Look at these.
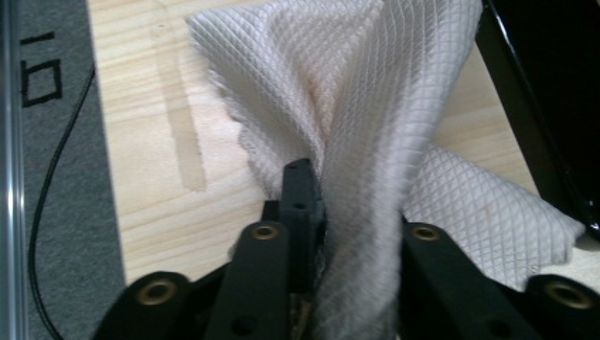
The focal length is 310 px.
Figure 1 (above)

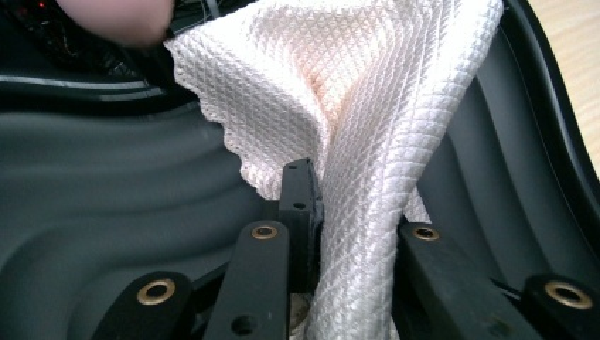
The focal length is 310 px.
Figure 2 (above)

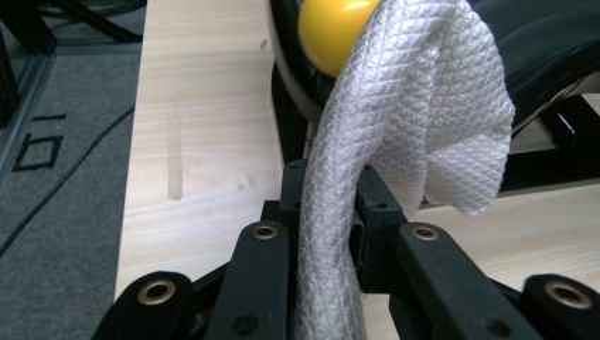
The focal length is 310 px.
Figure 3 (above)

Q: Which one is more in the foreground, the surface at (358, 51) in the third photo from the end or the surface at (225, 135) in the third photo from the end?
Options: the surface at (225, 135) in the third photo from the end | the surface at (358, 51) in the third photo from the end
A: the surface at (358, 51) in the third photo from the end
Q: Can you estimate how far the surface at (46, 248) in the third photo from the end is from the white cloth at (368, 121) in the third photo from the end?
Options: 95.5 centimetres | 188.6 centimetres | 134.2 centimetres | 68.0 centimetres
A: 95.5 centimetres
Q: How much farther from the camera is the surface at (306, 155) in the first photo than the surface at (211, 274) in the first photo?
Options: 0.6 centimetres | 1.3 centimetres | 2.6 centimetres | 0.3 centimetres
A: 2.6 centimetres
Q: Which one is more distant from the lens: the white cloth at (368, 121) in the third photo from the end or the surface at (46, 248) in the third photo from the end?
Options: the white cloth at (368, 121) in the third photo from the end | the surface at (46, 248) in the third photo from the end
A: the surface at (46, 248) in the third photo from the end
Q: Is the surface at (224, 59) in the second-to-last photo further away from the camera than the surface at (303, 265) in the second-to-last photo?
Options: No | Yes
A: Yes
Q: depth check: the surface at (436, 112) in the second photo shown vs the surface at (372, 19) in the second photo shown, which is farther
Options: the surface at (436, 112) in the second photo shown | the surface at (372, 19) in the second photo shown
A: the surface at (372, 19) in the second photo shown
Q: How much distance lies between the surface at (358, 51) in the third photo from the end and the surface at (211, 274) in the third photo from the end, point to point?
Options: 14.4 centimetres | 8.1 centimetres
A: 8.1 centimetres
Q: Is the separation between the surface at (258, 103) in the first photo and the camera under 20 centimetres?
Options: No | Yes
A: Yes
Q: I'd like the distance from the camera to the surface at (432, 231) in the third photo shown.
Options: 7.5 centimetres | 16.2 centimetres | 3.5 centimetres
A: 7.5 centimetres
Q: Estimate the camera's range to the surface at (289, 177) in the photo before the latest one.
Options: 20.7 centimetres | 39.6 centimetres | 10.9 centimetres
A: 10.9 centimetres
